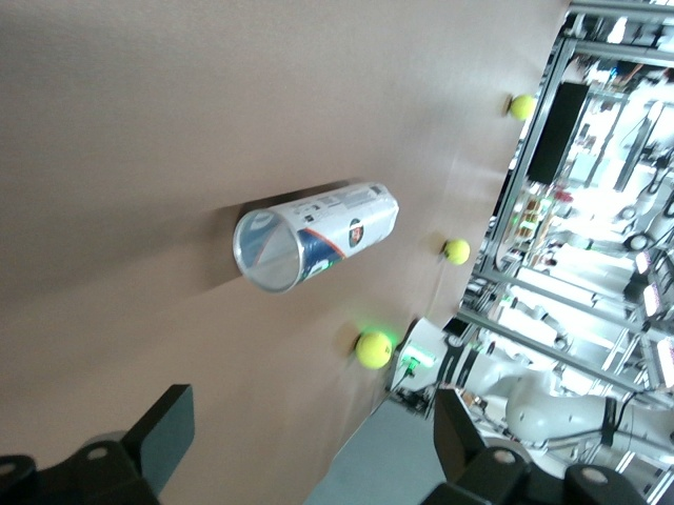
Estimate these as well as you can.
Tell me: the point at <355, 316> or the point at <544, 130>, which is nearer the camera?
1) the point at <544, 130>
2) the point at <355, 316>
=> 2
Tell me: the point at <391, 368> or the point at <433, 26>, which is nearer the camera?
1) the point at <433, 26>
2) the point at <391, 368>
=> 1
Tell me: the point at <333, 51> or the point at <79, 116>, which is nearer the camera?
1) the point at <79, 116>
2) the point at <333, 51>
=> 1
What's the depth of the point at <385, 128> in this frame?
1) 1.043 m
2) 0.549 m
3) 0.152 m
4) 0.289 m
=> 2
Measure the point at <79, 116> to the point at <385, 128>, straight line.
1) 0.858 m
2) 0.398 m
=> 2
